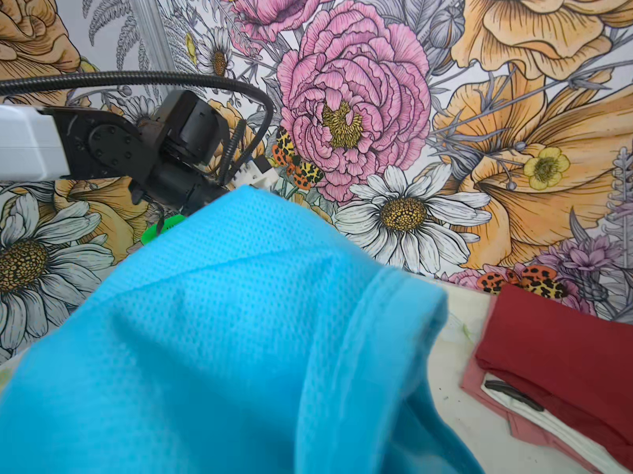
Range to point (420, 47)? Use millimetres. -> 461 mm
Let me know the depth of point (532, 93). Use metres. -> 0.416 m
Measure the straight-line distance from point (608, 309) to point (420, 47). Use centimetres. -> 57.0 cm
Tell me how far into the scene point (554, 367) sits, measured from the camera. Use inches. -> 14.0 in
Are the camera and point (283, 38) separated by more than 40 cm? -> yes
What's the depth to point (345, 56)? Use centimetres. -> 52.5 cm
